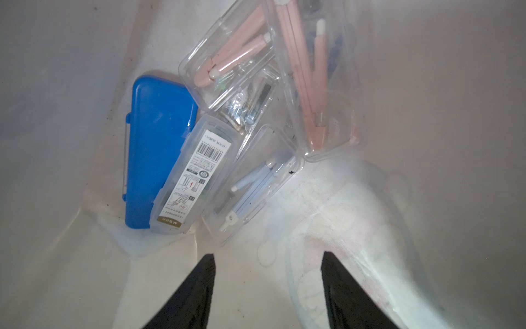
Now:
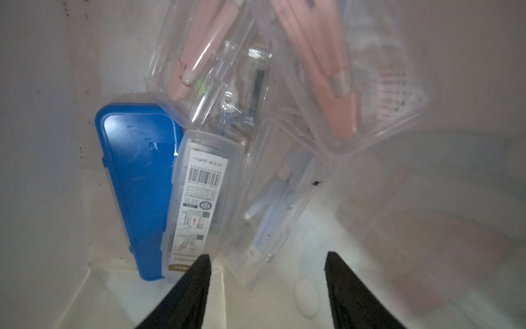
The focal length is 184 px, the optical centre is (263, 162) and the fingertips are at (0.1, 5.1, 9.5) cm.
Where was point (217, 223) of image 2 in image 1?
[208, 190]
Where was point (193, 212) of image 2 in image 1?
[192, 177]
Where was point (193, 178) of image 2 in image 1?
[201, 151]
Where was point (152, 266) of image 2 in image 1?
[140, 215]
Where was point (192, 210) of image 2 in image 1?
[192, 175]
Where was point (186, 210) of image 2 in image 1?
[187, 174]
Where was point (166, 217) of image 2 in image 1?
[166, 176]
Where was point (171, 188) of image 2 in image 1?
[179, 154]
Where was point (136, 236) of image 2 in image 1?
[134, 186]
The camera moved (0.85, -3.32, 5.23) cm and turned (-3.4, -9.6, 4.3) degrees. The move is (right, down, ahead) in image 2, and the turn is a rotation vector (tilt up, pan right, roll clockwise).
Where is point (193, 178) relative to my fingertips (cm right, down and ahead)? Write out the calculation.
In image 1: (201, 151)
Lens distortion: small, but non-square pixels can throw off triangulation
Depth ≈ 12.0 cm
Right of the camera ≈ -4.5 cm
Down from the camera ≈ 0.9 cm
From the fingertips = (right, down, depth) - fingertips = (-4.5, 0.9, 12.0) - (0.1, 5.1, 9.5) = (-4.6, -4.2, 2.5) cm
Between the fingers? no
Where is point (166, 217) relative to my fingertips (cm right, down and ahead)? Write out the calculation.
In image 1: (166, 176)
Lens distortion: small
Without the rotation = (166, 176) rotated by (3.4, 9.6, -4.3) degrees = (204, 170)
Parallax in y = 170 - 217 = -47 px
Pixels from centre = 170 - 162 = 8 px
Depth = (focal length · move down - pixels from centre · move ahead) / parallax = (184 · (-3.32) - 8 · 5.23) / (-47) = (-610.88 - 41.84) / (-47) = -652.72 / (-47) = 13.9 cm
Right of the camera ≈ -7.3 cm
Down from the camera ≈ 3.9 cm
From the fingertips = (right, down, depth) - fingertips = (-7.3, 3.9, 13.9) - (0.1, 5.1, 9.5) = (-7.4, -1.2, 4.4) cm
Between the fingers? no
